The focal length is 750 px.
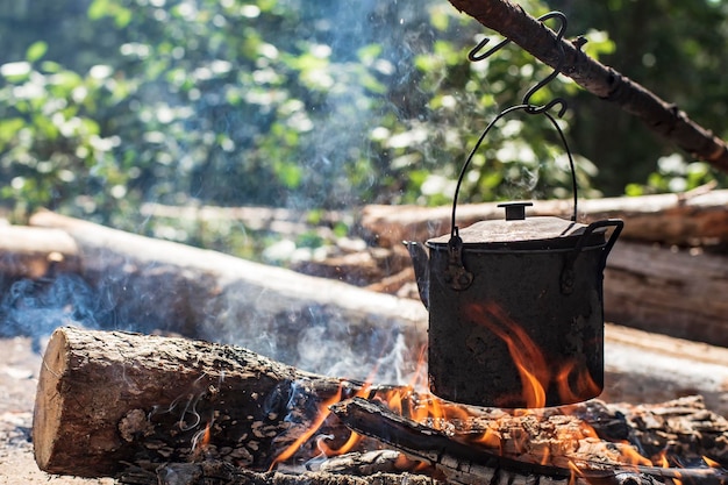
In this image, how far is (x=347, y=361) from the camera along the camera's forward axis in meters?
4.14

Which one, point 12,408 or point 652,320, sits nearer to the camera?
point 12,408

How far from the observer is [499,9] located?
260 centimetres

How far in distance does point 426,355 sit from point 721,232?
251cm

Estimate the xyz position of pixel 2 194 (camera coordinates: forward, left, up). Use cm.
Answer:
(815, 390, 52)

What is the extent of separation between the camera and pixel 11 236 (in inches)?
219

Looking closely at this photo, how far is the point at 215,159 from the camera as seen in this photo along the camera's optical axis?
8359 mm

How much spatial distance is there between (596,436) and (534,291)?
0.92 m

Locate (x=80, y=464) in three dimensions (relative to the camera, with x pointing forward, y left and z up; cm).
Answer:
(260, 98, -77)

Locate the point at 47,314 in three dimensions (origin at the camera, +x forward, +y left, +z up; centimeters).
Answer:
(532, 224, -51)

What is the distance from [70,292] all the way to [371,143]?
2.93m

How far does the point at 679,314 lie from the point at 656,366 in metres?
1.44

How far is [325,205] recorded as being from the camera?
7.45 meters

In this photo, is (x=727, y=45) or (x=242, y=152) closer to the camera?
(x=242, y=152)

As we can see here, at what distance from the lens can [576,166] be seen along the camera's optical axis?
6812 millimetres

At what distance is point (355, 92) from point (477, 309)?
183 inches

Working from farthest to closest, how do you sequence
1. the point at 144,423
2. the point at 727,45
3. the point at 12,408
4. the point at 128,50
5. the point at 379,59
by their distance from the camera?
1. the point at 727,45
2. the point at 128,50
3. the point at 379,59
4. the point at 12,408
5. the point at 144,423

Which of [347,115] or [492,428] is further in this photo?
[347,115]

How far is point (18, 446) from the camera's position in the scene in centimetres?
336

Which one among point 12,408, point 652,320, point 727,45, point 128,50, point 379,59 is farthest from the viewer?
point 727,45

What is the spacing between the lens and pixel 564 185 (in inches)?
274

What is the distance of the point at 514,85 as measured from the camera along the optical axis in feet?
22.3

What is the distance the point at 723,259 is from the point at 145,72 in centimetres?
637
